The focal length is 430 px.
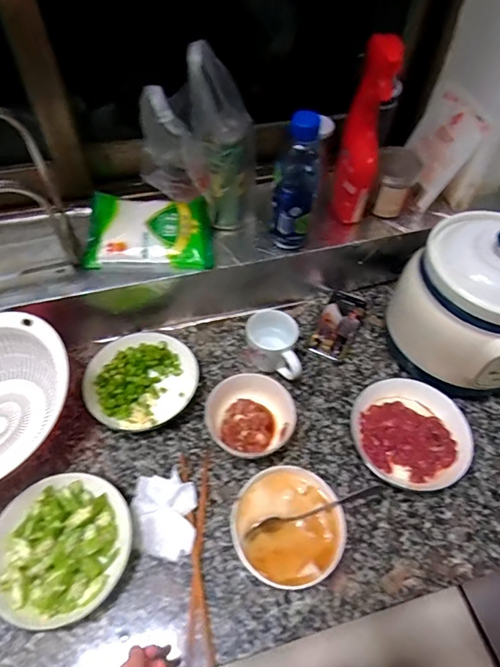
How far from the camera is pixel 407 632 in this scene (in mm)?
1118

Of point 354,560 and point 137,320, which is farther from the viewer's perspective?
point 137,320

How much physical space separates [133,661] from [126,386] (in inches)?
13.83

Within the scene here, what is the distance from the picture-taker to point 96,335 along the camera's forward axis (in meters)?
0.750

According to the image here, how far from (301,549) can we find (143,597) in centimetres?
20.5

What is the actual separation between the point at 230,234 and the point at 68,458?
436 mm

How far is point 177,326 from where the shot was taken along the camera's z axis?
0.769m

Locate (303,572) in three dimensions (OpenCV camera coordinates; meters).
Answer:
(0.062, 0.278, 0.501)

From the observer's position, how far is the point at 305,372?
72.3 cm

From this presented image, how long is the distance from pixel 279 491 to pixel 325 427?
0.464 ft

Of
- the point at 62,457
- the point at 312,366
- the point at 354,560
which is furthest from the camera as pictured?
the point at 312,366

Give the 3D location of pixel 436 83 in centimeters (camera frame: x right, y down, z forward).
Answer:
(32.4, -43.4, 74.6)

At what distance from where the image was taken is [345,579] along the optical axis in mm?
543

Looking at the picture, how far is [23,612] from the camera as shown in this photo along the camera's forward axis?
1.633 ft

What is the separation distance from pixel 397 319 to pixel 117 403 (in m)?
0.462

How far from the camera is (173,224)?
0.697 m

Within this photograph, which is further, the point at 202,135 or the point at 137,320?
the point at 137,320

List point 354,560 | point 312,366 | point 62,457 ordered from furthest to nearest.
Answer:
point 312,366, point 62,457, point 354,560

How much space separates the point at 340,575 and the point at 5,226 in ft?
2.377

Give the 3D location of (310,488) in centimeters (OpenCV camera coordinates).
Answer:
(7.9, 20.4, 56.5)

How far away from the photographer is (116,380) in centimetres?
66.8

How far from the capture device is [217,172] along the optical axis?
621mm

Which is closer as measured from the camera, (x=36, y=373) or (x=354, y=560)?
(x=354, y=560)
